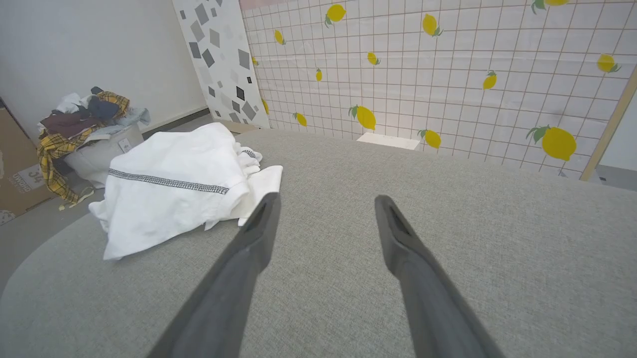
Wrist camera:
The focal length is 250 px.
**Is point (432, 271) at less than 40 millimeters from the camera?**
No.

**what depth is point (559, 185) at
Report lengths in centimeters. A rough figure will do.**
It's roughly 28 centimeters from the lens.

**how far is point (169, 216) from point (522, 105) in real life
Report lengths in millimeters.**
Straight line: 869 millimeters.

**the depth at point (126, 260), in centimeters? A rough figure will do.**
It's roughly 27 centimeters from the lens.

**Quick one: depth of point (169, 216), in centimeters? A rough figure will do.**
Close to 27 centimeters.

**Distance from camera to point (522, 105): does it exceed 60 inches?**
No.

